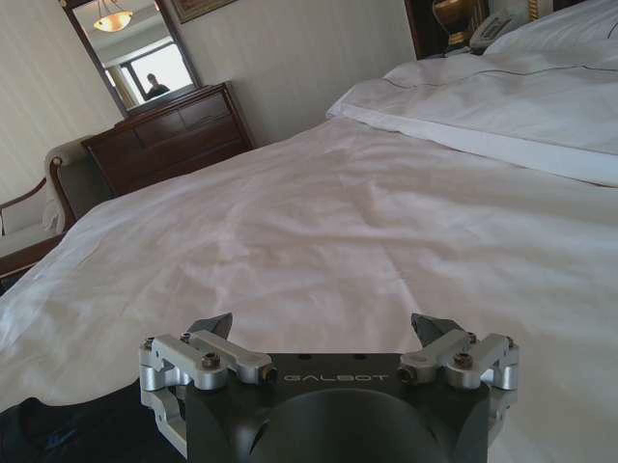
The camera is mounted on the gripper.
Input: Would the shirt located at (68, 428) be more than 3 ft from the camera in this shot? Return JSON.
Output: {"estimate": false}
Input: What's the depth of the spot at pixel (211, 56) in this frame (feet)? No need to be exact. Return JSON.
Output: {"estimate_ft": 10}
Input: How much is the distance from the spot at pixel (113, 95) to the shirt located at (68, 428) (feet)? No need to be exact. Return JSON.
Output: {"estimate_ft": 11}
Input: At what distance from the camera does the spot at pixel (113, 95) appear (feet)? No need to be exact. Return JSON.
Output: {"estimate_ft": 10}
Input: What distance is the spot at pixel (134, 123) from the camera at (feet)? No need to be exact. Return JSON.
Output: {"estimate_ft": 9}
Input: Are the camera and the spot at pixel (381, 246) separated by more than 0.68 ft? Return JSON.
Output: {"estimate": true}
